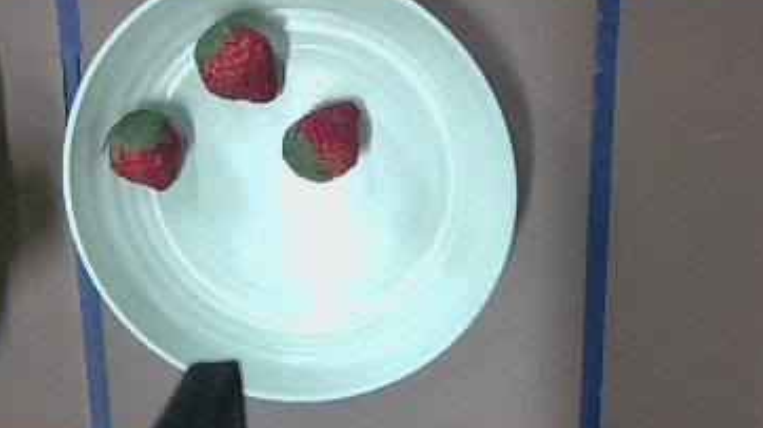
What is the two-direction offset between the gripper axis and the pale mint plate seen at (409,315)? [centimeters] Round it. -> left 4; down 10
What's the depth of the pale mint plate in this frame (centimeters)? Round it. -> 45
